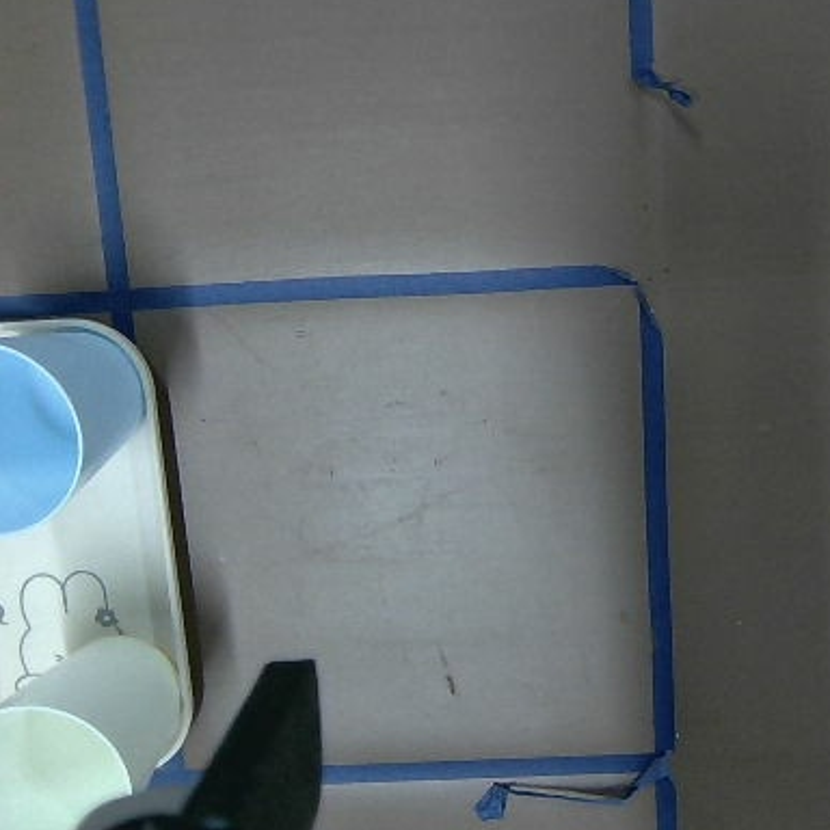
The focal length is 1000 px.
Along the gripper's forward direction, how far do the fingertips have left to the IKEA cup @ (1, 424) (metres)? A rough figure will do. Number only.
0.28
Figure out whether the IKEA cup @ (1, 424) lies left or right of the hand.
left
